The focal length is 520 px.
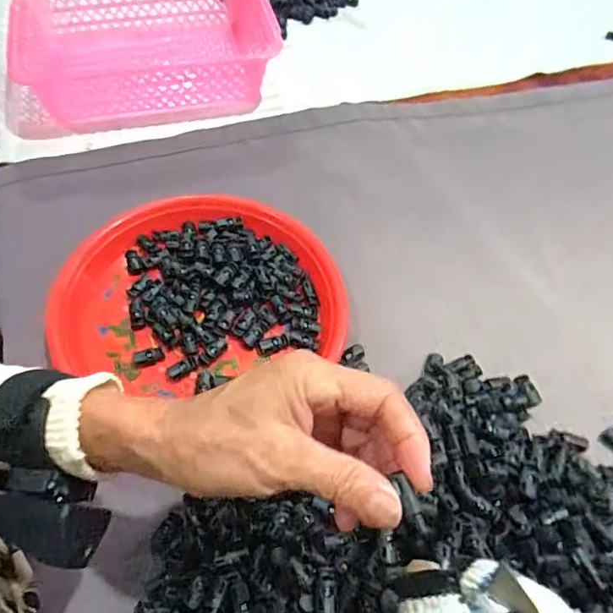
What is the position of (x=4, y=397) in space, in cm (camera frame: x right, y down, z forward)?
(-14.9, 4.5, 24.1)

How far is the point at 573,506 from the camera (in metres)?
0.391

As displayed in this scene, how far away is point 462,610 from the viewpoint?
0.655ft

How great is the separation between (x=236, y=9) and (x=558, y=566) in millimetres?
729

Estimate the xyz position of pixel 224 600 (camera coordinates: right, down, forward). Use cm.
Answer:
(-5.6, 19.2, 33.8)

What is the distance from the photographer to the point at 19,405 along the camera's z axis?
9.48 inches

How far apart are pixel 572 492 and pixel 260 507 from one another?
22.5 cm

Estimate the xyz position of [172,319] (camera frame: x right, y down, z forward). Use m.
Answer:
(-0.124, 0.011, 0.461)

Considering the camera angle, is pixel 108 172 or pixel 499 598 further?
pixel 108 172

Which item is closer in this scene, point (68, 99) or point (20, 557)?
point (20, 557)

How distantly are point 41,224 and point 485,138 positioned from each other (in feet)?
1.754

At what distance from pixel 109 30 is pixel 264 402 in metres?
0.695

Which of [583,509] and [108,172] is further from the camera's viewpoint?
[108,172]

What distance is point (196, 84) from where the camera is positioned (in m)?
0.613

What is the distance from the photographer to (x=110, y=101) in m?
0.600

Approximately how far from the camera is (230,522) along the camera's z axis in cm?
36.7

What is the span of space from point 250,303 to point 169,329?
7.8 cm

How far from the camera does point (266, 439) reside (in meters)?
0.214

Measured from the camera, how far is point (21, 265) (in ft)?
1.818

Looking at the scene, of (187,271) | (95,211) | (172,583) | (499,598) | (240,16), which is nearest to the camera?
(499,598)

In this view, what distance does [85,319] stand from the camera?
458 mm

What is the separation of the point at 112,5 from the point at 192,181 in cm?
32.4

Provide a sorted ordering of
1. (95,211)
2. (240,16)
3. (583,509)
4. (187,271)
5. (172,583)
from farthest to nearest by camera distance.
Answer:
(240,16)
(95,211)
(187,271)
(583,509)
(172,583)
